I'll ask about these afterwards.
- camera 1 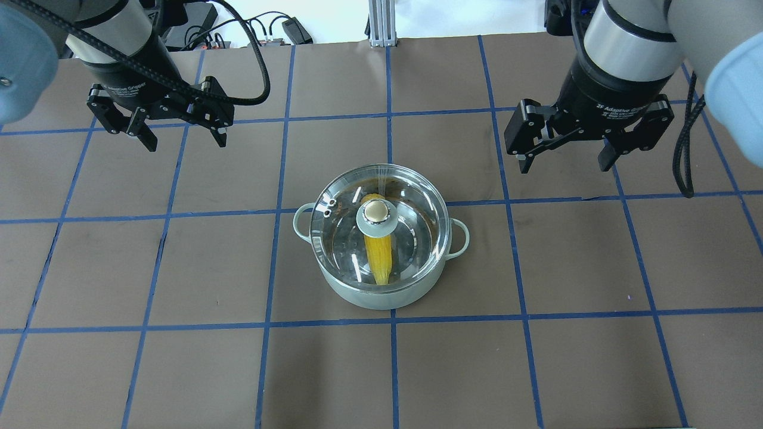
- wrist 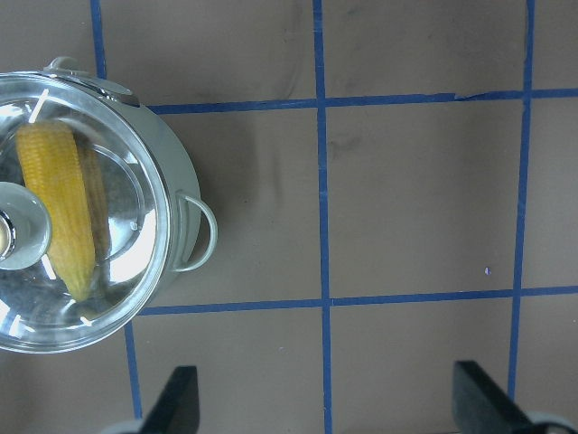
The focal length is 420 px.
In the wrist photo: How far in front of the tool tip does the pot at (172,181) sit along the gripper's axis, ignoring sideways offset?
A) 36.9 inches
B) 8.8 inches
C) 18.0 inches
B
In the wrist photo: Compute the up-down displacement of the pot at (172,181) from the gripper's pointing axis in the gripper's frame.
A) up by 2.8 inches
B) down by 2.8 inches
A
